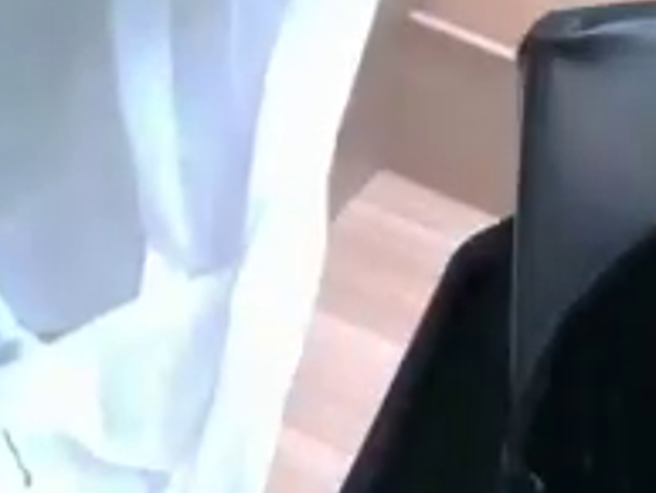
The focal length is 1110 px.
dist the bag near <103, 185> to the spot at pixel <419, 192>: 441 millimetres.
deeper object, the spot at pixel <419, 192> vs the spot at pixel <334, 66>: The spot at pixel <419, 192>.
the spot at pixel <154, 49> depth: 514 millimetres.
the spot at pixel <175, 198> range from camera: 533 millimetres.
depth of the bag near <103, 185>: 528 millimetres.
the spot at pixel <56, 79> camera depth: 494 millimetres.
depth to the spot at pixel <178, 396>: 495 millimetres.
